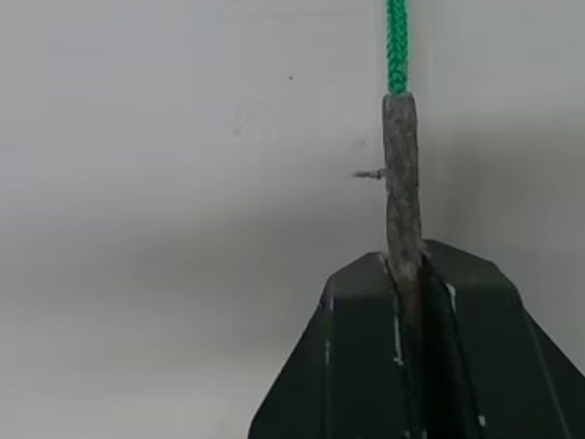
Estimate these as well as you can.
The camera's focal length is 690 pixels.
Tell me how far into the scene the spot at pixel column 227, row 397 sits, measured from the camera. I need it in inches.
Roughly 4.1 in from the viewpoint.
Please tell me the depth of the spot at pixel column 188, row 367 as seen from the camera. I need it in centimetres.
Close to 10.4 cm.
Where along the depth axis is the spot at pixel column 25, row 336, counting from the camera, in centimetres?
Its depth is about 10.7 cm.
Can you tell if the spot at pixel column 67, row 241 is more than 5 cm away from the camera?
Yes
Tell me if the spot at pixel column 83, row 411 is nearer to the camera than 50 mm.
No
